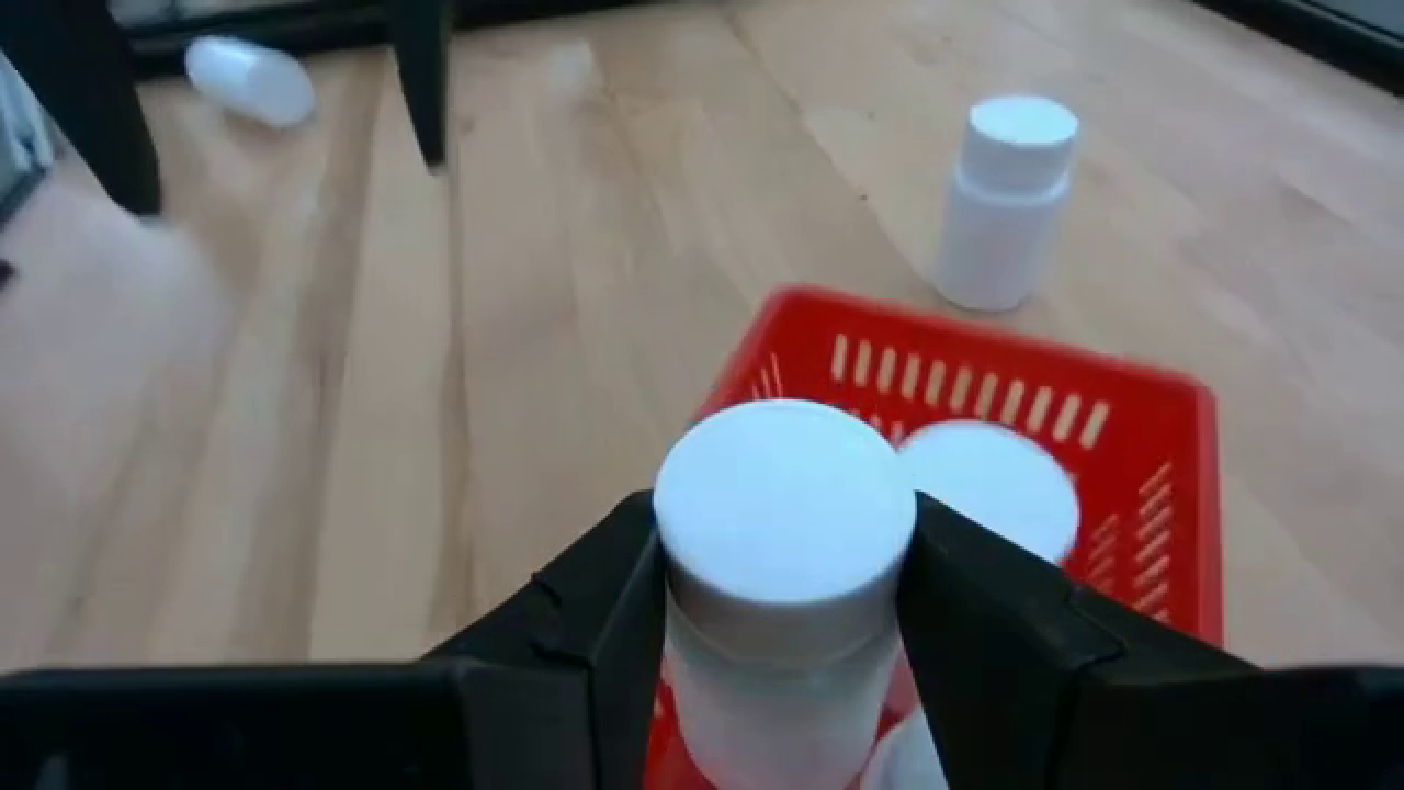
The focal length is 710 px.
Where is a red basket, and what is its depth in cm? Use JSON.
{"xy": [913, 369], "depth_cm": 20.6}
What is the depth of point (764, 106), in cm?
41.1
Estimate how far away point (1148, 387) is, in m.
0.175
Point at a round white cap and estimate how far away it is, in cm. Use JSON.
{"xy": [782, 490], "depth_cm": 9.6}
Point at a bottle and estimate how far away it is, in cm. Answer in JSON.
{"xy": [1012, 178], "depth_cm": 23.8}
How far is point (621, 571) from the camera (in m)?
0.077
